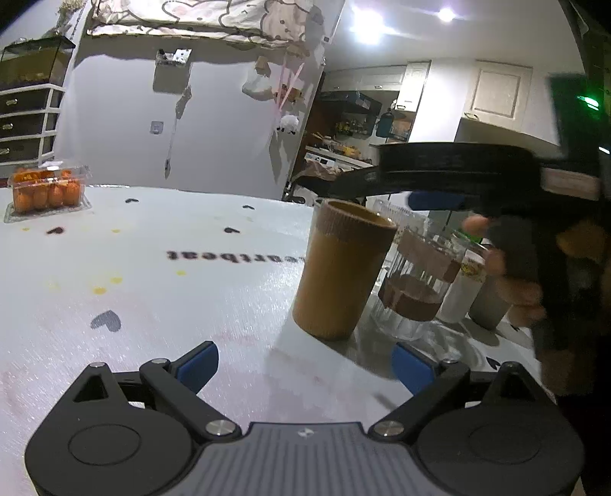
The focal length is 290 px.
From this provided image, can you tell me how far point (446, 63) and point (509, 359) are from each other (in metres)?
2.209

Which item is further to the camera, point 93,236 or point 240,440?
point 93,236

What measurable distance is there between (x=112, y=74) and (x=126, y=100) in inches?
5.91

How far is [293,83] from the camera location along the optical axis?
1070 mm

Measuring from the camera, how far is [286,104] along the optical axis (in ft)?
3.663

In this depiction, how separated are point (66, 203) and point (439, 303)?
59.7 centimetres

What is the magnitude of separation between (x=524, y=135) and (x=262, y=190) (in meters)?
1.565

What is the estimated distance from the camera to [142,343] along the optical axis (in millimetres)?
193

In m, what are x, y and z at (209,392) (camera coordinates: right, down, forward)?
(-0.065, 0.079, 0.176)

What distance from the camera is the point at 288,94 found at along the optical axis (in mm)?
1083

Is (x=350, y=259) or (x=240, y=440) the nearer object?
(x=240, y=440)

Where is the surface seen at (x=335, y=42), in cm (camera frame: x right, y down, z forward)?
(27.7, -212.1, 189.4)

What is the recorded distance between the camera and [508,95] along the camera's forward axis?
1.144m

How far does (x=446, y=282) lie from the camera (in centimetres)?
27.5

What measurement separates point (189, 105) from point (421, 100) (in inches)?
68.32

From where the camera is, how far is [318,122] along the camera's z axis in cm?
325.8

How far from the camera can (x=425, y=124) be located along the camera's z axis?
1764 millimetres

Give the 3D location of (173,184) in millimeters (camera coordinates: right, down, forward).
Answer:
(-574, -407, 1104)

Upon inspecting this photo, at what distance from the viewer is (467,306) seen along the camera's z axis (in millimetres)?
354

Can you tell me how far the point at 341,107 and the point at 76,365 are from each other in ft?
11.974

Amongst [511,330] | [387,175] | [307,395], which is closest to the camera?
[387,175]

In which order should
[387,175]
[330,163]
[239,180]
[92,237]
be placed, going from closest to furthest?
[387,175] → [92,237] → [239,180] → [330,163]

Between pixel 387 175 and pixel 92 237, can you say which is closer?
pixel 387 175
